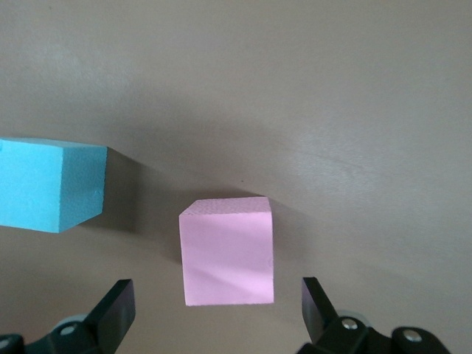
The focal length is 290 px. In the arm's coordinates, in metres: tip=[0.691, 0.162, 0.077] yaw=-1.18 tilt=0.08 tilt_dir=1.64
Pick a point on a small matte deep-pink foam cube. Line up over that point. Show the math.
Small matte deep-pink foam cube: at (225, 232)
Spot straight below the gripper: (222, 269)
Error right in the image ≈ 0.002 m
Error up in the image ≈ 0.024 m
Image right, in the arm's axes = (cos(yaw), sin(yaw)) = (cos(-1.18), sin(-1.18)) = (0.381, -0.925)
Image up, in the arm's axes = (-sin(yaw), cos(yaw)) = (0.925, 0.381)
Move = error right × image right + error up × image up = 0.002 × (0.381, -0.925) + 0.024 × (0.925, 0.381) = (0.023, 0.007) m
Goal = tip + move = (0.691, 0.162) + (0.023, 0.007) = (0.714, 0.169) m
Length of the move = √(0.023² + 0.007²) = 0.024 m
Lined up before the move (within 0.02 m)? 0.024 ≥ 0.02, so no
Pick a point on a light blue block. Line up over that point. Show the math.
Light blue block: at (51, 178)
Spot straight below the gripper: (222, 269)
Error right in the image ≈ -0.111 m
Error up in the image ≈ 0.059 m
Image right, in the arm's axes = (cos(yaw), sin(yaw)) = (cos(-1.18), sin(-1.18)) = (0.381, -0.925)
Image up, in the arm's axes = (-sin(yaw), cos(yaw)) = (0.925, 0.381)
Move = error right × image right + error up × image up = -0.111 × (0.381, -0.925) + 0.059 × (0.925, 0.381) = (0.012, 0.125) m
Goal = tip + move = (0.691, 0.162) + (0.012, 0.125) = (0.703, 0.287) m
Length of the move = √(0.012² + 0.125²) = 0.126 m
Lined up before the move (within 0.02 m)? 0.126 ≥ 0.02, so no
